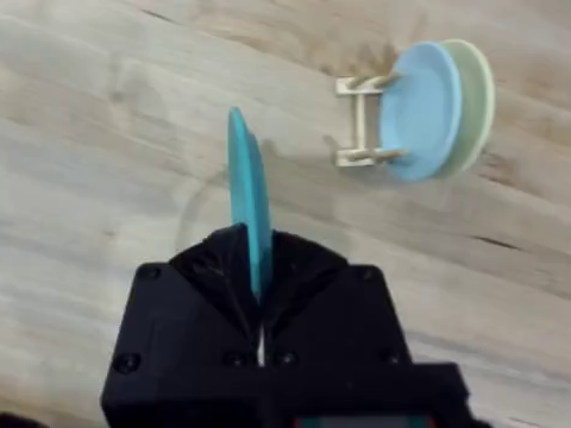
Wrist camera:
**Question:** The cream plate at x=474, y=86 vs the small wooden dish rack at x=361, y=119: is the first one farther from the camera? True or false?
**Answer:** false

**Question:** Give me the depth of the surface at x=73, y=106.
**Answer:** 39.4 centimetres

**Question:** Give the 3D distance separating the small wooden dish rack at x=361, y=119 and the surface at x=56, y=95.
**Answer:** 29.0 centimetres

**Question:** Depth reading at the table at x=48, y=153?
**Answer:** 39.4 centimetres

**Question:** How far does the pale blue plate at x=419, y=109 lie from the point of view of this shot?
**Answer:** 36.9 centimetres

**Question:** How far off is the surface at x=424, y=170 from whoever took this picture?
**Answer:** 36.0 centimetres

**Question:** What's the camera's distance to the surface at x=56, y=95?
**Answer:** 39.1 centimetres

